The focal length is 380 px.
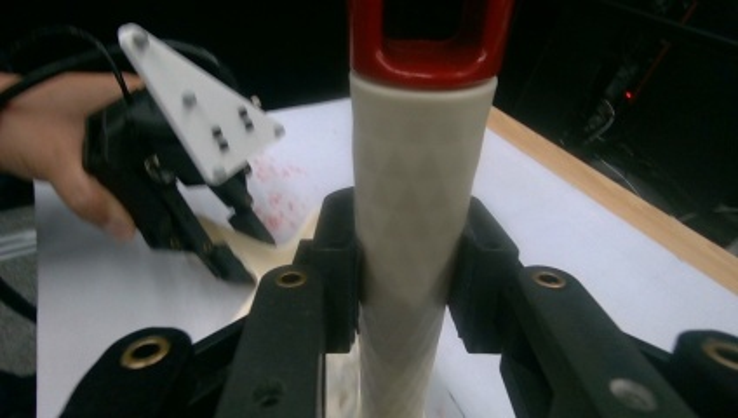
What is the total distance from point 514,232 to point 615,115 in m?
1.69

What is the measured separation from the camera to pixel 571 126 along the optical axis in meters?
1.67

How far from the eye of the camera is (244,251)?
0.938ft

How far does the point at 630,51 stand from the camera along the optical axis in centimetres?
157.2

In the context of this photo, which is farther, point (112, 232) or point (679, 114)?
point (679, 114)

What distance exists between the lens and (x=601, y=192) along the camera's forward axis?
1.512ft

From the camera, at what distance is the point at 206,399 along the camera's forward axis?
0.201 ft

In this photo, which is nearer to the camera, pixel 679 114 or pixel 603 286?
pixel 603 286

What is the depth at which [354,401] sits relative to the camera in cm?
22.5

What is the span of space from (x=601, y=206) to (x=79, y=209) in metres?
0.46

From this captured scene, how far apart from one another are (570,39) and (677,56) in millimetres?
638

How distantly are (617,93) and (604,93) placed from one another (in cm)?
7.2

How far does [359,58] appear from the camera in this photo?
2.39 inches

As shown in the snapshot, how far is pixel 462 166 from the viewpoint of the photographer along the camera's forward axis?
0.228 feet

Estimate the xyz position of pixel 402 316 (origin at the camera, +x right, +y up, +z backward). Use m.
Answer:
(0.008, -0.025, -0.089)

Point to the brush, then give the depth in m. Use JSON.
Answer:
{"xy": [422, 201], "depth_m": 0.071}

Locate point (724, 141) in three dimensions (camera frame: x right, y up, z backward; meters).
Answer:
(1.304, 0.244, -1.376)
